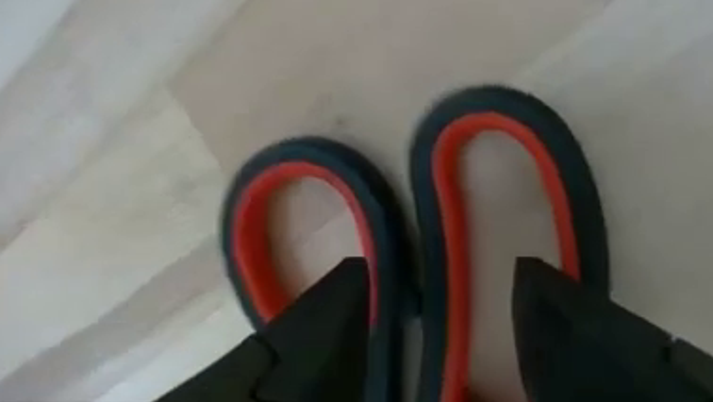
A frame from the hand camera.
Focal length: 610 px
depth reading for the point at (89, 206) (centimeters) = 14.1
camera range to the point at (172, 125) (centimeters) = 13.2
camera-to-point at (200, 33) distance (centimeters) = 12.8
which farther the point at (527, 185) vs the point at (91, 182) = point at (91, 182)
